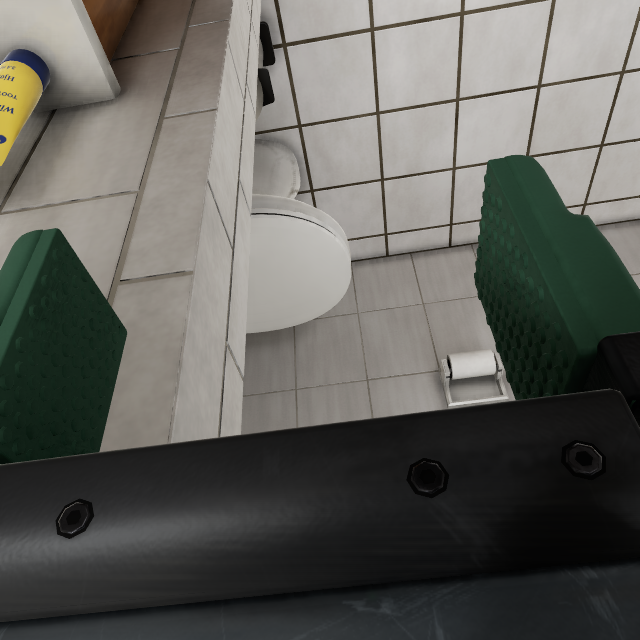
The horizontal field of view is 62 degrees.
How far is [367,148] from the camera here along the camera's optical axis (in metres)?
1.467

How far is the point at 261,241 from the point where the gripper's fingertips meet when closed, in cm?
102.2

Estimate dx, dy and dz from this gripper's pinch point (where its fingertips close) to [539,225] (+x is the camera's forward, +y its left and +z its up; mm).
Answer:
(-33, -49, 2)

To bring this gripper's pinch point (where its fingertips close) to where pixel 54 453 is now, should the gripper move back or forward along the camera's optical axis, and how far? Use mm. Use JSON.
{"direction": "back", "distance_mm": 25}

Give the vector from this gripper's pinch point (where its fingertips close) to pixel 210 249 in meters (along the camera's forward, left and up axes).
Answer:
(0.233, 0.066, 0.033)

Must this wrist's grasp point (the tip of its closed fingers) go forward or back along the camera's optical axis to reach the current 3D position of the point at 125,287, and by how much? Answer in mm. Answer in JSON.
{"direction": "forward", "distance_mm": 190}

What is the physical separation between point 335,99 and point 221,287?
1.123 m

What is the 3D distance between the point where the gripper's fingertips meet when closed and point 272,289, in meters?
1.119

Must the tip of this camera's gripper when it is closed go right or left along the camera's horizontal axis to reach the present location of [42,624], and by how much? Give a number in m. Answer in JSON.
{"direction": "left", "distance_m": 0.021}

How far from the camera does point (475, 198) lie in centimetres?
161.6

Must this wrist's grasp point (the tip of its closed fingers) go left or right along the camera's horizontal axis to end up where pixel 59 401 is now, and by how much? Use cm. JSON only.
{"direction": "left", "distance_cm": 4.5}

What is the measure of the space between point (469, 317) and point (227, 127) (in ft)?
3.969

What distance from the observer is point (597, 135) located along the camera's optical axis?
4.846 ft

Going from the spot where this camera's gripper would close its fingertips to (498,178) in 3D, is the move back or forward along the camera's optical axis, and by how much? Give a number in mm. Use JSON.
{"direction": "back", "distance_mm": 23}

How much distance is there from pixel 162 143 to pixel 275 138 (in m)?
1.061

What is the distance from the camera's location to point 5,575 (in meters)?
0.062

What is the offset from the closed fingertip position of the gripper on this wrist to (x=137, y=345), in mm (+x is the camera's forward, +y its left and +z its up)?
(158, 90, -29)

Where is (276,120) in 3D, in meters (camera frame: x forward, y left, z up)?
(1.390, 0.114, 0.523)

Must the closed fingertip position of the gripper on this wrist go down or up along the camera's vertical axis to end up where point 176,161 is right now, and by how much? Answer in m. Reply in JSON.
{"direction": "up", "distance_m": 0.106}

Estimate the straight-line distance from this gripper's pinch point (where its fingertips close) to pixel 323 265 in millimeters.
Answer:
1073
